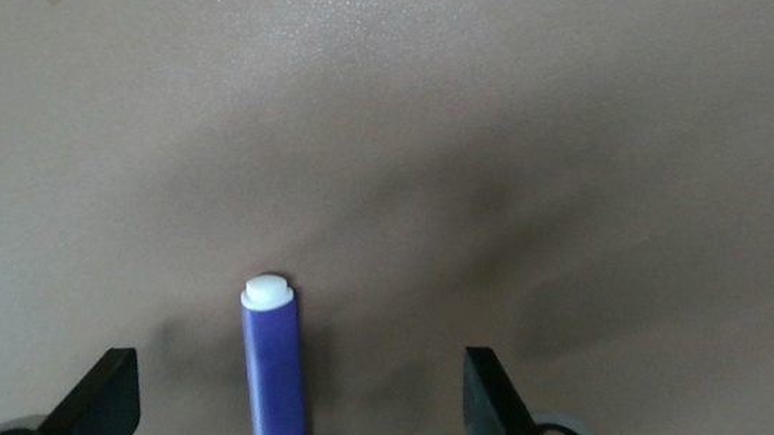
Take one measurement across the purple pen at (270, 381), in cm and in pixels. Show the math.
Real size ≈ 1.5 cm
Edges: (248, 383), (300, 379)
Size in the image = √((300 − 248)² + (383 − 379)²) = 52 px
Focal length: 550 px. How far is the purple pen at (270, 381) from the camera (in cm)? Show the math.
Distance = focal length × real size ÷ size in the image = 550 × 1.5 ÷ 52 = 15.9 cm
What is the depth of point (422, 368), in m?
0.17
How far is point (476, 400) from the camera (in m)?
0.13
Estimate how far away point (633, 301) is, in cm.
15.7
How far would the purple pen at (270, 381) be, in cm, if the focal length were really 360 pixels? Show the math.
Distance = focal length × real size ÷ size in the image = 360 × 1.5 ÷ 52 = 10.4 cm
